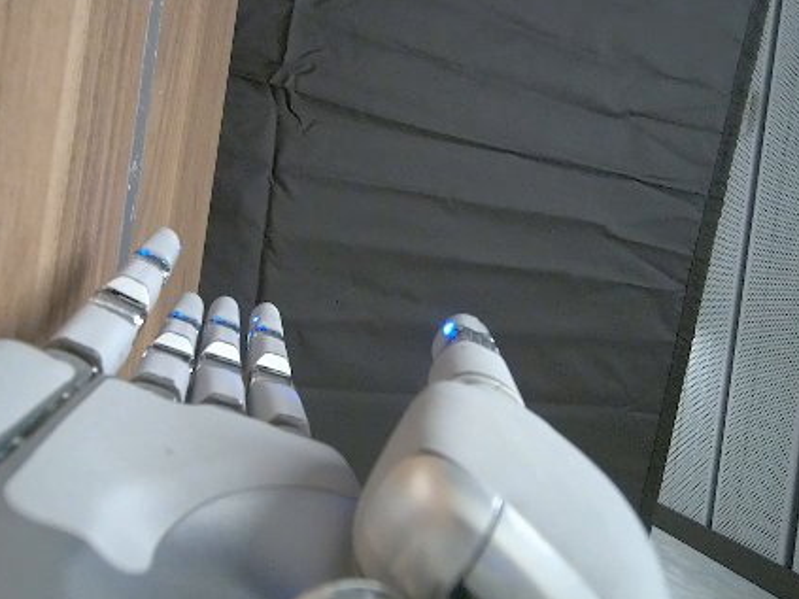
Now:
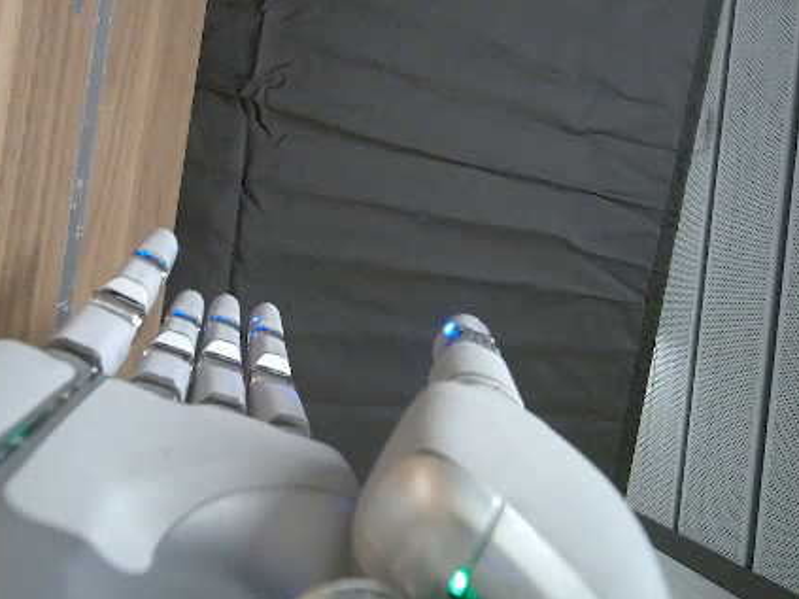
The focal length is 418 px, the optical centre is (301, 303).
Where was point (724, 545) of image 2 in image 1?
[762, 543]
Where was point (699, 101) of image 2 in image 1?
[747, 79]
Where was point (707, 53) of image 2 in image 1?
[756, 29]
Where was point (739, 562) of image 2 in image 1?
[778, 560]
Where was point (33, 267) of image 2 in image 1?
[96, 245]
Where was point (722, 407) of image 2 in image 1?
[762, 401]
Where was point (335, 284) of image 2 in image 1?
[364, 271]
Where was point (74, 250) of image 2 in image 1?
[128, 231]
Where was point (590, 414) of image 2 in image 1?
[624, 405]
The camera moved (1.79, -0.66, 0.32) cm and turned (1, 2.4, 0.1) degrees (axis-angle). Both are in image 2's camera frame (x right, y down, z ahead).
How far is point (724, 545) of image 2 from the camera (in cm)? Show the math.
In image 1: (762, 543)
Lens distortion: small, but non-square pixels can throw off triangulation
Estimated depth ≈ 121.1 cm
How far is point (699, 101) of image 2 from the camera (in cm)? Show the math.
In image 1: (747, 79)
Lens distortion: small, but non-square pixels can throw off triangulation
Estimated depth ≈ 74.1 cm
